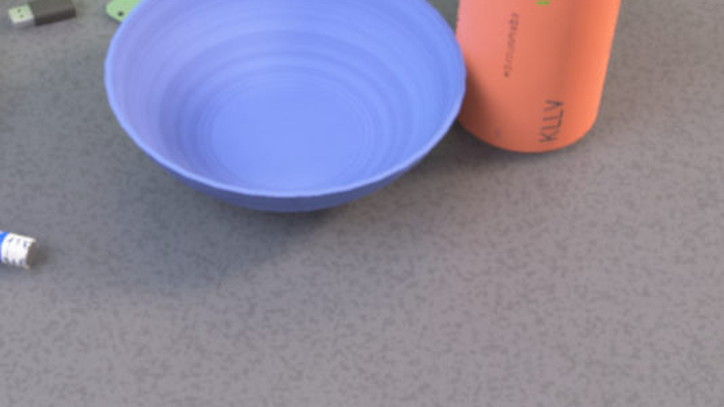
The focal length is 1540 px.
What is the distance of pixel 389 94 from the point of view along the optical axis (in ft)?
2.73

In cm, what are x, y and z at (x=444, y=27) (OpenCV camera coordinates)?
(4.3, -9.2, 81.2)

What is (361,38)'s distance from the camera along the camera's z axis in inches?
33.43

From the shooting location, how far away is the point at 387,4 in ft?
2.76

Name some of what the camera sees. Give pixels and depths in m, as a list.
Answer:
- plug [44, 11]: 0.874 m
- jar [538, 15]: 0.750 m
- bowl [285, 80]: 0.850 m

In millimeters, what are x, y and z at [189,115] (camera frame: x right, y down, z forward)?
(-92, -47, 824)

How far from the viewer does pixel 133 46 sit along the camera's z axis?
0.81 metres

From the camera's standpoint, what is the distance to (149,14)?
81.9 centimetres

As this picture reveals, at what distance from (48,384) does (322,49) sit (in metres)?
0.25

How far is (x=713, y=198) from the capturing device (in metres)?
0.81

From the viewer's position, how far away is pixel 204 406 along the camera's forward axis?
70.5 centimetres

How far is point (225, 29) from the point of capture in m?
0.85

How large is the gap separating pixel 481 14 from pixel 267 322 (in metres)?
0.19
